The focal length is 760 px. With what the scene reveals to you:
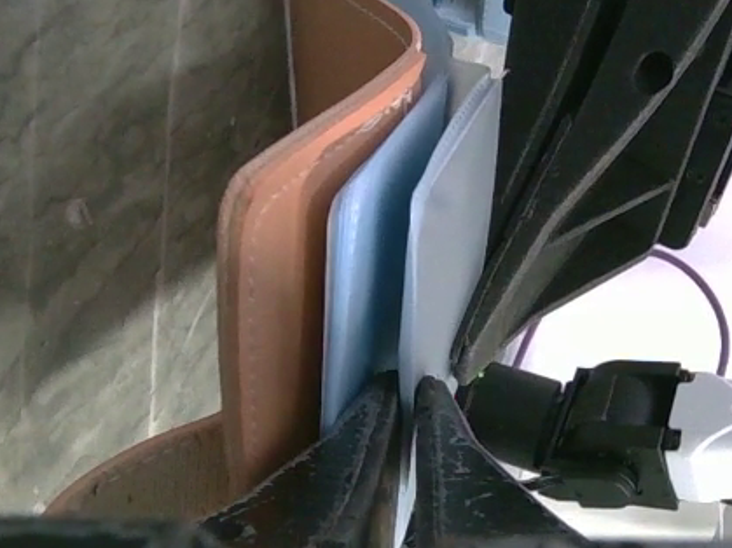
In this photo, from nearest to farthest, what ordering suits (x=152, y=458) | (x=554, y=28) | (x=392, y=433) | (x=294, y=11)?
(x=392, y=433) → (x=152, y=458) → (x=554, y=28) → (x=294, y=11)

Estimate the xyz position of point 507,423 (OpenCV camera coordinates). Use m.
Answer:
(0.089, 0.094, 0.464)

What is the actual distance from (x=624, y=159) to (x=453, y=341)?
68mm

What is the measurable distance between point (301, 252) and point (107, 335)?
8.8 cm

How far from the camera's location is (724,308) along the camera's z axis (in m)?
0.69

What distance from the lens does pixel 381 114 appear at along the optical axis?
4.93 inches

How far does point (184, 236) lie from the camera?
20.0cm

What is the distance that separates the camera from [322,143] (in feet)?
0.38

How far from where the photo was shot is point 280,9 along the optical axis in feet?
0.70

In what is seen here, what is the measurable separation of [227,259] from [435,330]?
5.5 cm

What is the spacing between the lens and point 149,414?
8.11 inches

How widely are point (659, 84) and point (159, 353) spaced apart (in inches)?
5.53

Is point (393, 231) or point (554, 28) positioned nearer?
point (393, 231)

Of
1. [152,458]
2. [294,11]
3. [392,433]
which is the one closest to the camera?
[392,433]

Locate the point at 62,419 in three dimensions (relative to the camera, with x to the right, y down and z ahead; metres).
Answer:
(-0.068, 0.033, 0.177)

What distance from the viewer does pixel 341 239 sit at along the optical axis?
11.4 cm

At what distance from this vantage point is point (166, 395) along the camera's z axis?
212mm

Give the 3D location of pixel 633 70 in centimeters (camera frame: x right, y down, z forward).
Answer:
(5.9, -4.5, 16.3)

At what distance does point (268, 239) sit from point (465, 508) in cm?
4.7

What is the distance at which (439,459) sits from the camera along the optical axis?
0.314 feet

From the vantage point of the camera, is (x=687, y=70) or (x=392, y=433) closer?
(x=392, y=433)

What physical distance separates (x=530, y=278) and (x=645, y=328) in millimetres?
625

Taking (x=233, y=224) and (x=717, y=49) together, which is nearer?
(x=233, y=224)
